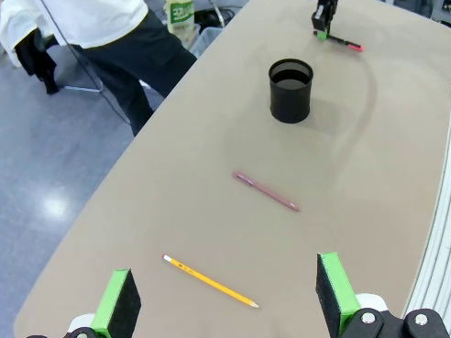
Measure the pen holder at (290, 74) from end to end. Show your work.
Actual size ~ 12.7 cm
Opposite edges: (291, 59), (291, 123)
Size in the image = 123 - 59 = 64 px
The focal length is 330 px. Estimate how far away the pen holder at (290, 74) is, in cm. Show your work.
Distance from the camera = focal length * actual size / size in the image = 330 * 12.7 / 64 = 65.5 cm
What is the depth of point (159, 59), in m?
1.193
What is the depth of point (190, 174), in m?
0.628
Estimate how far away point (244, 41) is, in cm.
79.0
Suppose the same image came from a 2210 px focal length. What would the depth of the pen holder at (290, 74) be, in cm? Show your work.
Distance from the camera = focal length * actual size / size in the image = 2210 * 12.7 / 64 = 438.5 cm
